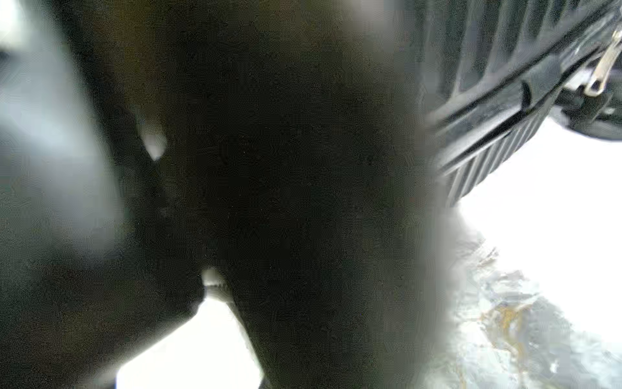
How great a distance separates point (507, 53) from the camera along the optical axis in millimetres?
75

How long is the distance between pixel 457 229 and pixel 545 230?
6.3 cm

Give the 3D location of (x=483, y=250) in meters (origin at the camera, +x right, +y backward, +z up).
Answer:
(0.148, -0.179, -0.045)

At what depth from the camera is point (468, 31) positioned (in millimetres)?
62

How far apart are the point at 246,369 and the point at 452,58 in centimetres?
20.9

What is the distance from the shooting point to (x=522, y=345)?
0.451 ft

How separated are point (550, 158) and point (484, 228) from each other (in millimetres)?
116

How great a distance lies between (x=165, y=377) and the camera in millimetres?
173

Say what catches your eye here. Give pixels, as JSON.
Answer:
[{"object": "zipper track", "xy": [498, 115]}]

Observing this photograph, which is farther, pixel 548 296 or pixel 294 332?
pixel 548 296

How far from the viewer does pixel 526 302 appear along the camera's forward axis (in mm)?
151

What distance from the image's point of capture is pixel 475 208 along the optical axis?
0.670 feet

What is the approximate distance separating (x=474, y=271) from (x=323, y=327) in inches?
6.61

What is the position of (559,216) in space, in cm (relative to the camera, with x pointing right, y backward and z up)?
(21.5, -18.3, -1.9)

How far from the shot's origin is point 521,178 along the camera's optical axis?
214 millimetres

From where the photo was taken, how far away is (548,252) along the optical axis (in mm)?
168

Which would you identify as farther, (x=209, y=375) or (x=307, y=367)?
(x=209, y=375)

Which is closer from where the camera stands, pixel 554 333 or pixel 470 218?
pixel 554 333
